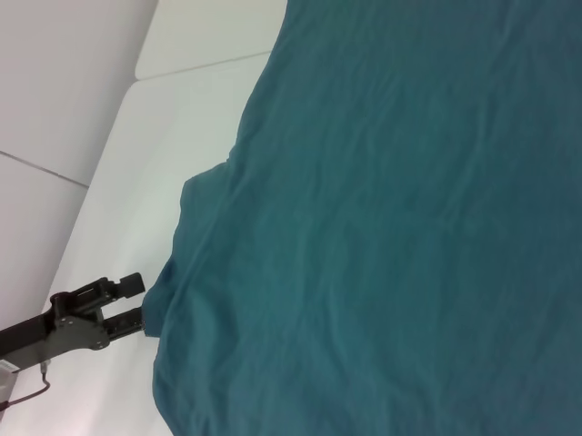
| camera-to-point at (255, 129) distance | 54.2 cm |
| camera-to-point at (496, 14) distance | 39.0 cm |
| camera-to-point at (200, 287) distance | 50.8 cm |
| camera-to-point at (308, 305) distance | 41.9 cm |
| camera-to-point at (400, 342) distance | 35.4 cm |
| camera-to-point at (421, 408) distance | 32.9 cm |
